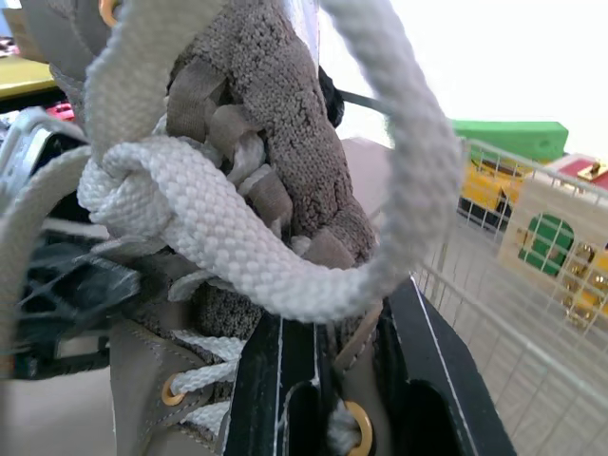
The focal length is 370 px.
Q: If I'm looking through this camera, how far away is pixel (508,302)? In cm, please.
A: 42.5cm
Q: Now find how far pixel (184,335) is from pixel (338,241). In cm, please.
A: 4.7cm
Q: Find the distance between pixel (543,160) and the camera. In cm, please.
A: 55.0cm
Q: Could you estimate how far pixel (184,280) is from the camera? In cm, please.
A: 8.9cm
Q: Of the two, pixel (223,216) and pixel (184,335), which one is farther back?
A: pixel (184,335)
